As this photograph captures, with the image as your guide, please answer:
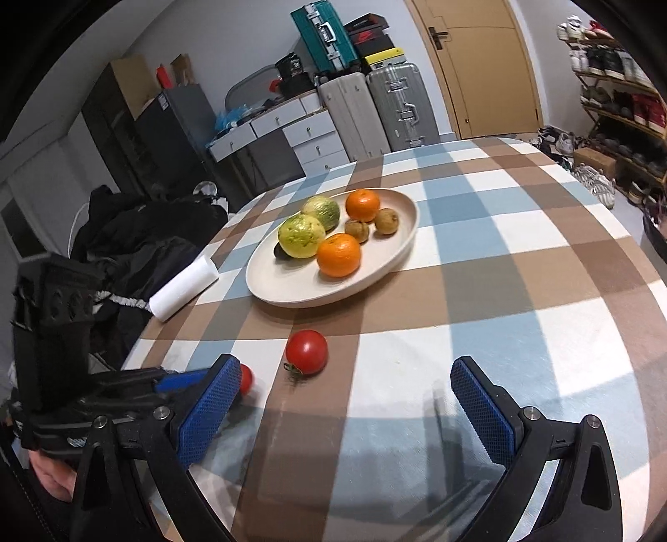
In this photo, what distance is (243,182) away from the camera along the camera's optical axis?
8.314ft

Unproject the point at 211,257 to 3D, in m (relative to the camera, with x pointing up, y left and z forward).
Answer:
(0.065, 0.282, 0.486)

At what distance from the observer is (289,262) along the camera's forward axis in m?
0.322

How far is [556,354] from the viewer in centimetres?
12.8

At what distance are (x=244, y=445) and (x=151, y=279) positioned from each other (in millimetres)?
701

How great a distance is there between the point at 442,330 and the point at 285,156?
2.900 m

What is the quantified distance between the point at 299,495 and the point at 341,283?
0.195 m

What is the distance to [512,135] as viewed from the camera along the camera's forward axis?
2157 millimetres

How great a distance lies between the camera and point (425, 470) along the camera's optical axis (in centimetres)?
11.5

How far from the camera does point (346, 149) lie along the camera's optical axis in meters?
1.904

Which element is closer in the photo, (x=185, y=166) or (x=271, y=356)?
(x=271, y=356)

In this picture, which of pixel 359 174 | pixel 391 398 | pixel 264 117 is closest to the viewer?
pixel 391 398

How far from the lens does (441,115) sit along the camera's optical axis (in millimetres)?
2217

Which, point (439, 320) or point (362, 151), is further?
point (362, 151)

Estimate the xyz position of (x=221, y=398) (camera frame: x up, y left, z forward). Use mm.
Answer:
(-46, 51, 90)

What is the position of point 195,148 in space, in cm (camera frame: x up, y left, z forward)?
(136.8, 146.8, 192.0)

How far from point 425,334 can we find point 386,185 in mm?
315

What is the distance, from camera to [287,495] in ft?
0.410

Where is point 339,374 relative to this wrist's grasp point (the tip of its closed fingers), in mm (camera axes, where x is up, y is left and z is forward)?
(-29, 6, 57)

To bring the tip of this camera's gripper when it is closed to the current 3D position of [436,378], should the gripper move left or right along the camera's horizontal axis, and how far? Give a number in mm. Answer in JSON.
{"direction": "right", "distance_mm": 60}

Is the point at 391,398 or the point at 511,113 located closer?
the point at 391,398

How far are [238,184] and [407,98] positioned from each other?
1.909 m

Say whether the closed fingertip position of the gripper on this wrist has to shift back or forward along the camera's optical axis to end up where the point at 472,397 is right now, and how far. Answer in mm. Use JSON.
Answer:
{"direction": "back", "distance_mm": 43}

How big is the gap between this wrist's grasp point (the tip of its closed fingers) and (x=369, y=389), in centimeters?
5.5

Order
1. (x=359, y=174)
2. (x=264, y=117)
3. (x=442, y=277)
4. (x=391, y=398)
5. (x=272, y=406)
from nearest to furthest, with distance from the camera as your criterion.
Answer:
1. (x=391, y=398)
2. (x=272, y=406)
3. (x=442, y=277)
4. (x=359, y=174)
5. (x=264, y=117)

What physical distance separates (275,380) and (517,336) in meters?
0.196

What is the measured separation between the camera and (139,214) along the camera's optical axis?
68.0 centimetres
